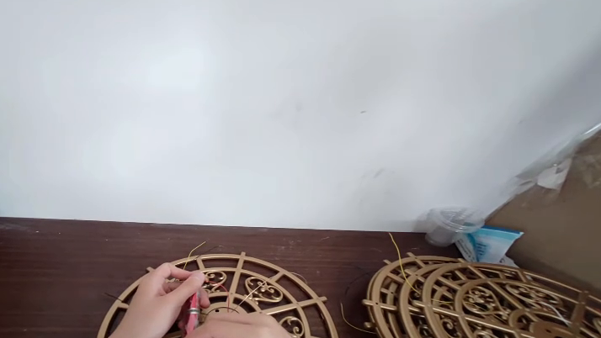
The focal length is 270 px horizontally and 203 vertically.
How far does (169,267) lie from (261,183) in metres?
0.210

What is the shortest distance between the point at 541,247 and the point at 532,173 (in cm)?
15.9

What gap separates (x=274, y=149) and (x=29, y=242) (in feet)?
1.363

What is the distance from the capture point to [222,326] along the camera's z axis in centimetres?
18.3

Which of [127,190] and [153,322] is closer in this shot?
[153,322]

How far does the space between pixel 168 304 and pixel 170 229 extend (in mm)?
235

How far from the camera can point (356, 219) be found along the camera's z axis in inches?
20.77

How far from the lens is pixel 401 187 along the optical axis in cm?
49.0

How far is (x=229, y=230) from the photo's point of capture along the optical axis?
45.3 centimetres

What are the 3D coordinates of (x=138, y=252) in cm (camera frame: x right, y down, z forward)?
(-24.2, 16.2, 34.2)

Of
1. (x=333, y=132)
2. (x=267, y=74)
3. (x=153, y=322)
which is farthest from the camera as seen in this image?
(x=333, y=132)

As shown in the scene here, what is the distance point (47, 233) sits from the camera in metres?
0.337

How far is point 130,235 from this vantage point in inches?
14.77

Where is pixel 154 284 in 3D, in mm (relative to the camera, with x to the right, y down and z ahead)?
(-146, 151, 224)

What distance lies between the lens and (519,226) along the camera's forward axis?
54.6cm

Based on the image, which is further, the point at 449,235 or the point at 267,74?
the point at 449,235

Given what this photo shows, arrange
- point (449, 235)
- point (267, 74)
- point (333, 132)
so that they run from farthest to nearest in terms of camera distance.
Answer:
point (449, 235) → point (333, 132) → point (267, 74)

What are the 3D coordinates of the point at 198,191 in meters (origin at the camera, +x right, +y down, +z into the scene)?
(-0.155, 0.043, 0.391)

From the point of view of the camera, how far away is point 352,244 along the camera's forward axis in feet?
1.605

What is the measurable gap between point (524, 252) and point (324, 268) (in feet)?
1.181

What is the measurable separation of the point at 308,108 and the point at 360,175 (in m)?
0.161

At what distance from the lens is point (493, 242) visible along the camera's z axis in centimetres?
51.6
